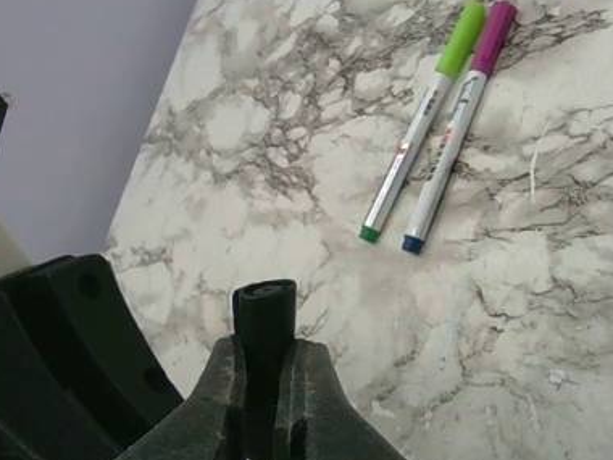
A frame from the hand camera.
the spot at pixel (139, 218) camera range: 68.9 cm
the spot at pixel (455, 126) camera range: 36.3 cm
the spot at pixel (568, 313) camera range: 28.0 cm
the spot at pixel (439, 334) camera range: 32.9 cm
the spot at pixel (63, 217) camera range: 76.4 cm
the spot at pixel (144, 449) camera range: 8.7 cm
